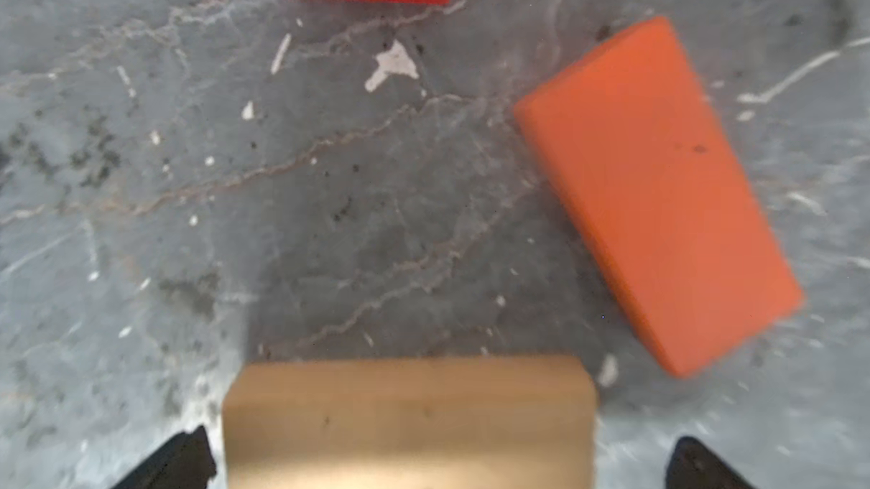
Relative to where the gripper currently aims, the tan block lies 0.5 cm left and 0.5 cm down.
